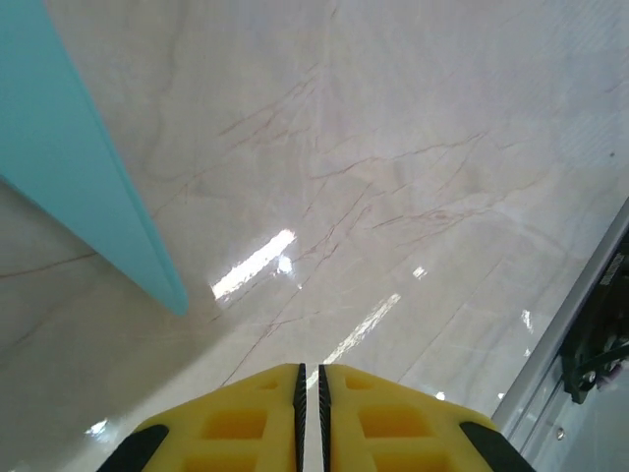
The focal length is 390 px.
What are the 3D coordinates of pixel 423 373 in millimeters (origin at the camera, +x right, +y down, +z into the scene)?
(52, 62, 174)

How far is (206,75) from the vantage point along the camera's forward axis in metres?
0.093

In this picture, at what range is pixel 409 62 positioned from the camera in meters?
0.137

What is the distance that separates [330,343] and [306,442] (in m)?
0.036

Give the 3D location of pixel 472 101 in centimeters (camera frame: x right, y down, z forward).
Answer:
(7.1, -5.9, 16.6)

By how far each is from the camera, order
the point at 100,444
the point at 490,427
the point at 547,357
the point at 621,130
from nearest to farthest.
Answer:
the point at 490,427 → the point at 100,444 → the point at 547,357 → the point at 621,130

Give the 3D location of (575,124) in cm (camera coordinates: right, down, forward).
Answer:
(17.0, -7.2, 24.4)

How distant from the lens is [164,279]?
92 mm

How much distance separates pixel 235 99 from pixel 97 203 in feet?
0.137

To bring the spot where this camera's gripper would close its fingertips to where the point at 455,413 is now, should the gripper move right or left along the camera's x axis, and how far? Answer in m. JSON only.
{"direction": "right", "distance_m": 0.024}

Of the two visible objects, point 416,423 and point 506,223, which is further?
point 506,223

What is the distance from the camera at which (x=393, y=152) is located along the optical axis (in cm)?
13.9

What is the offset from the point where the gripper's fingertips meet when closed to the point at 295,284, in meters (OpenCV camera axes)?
(-0.005, -0.021, 0.027)

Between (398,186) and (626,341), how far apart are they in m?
0.312

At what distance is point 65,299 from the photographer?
0.266ft

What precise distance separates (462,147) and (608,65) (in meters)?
0.190

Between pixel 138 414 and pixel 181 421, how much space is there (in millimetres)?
40

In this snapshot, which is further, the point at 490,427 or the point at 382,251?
the point at 382,251

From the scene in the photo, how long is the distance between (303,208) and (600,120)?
0.889 feet

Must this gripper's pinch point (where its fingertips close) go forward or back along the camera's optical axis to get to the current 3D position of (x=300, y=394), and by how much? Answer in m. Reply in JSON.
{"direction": "back", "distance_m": 0.017}

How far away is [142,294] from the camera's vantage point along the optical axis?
9.1 cm

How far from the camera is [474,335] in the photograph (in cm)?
20.0

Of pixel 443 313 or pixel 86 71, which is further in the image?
pixel 443 313

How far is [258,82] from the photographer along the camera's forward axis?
0.333 feet

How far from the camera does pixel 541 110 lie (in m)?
0.210

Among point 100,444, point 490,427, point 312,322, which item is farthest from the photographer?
point 312,322

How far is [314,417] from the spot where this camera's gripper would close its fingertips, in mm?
50
